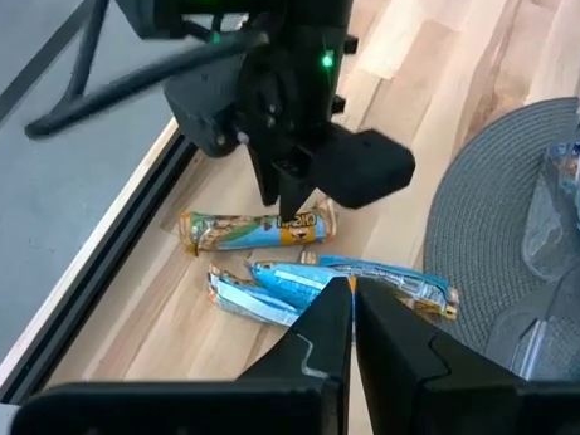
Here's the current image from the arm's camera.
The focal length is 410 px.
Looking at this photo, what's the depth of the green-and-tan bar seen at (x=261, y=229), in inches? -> roughly 13.5 inches
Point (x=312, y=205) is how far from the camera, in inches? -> roughly 14.6 inches
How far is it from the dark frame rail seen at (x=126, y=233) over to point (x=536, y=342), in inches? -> roughly 13.9 inches
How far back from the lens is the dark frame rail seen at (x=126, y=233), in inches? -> roughly 14.0 inches
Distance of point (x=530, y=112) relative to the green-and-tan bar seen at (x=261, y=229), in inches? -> roughly 11.6 inches
